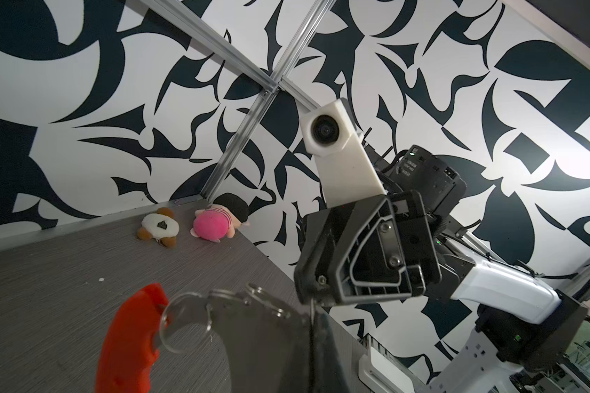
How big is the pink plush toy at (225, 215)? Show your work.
Real span ≈ 17.2 cm
Opposite edges: (194, 236), (245, 203)
Span in pixels = √((245 - 194)² + (236 - 203)²) = 61 px
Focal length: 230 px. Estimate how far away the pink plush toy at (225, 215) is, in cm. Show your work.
Distance from the camera = focal length · real span / span in pixels = 230 · 17.2 / 61 = 64.9 cm
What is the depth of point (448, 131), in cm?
67.2
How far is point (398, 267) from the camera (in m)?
0.154
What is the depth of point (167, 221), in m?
0.552
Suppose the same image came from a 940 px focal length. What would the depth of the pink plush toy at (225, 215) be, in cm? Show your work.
Distance from the camera = focal length · real span / span in pixels = 940 · 17.2 / 61 = 265.0 cm
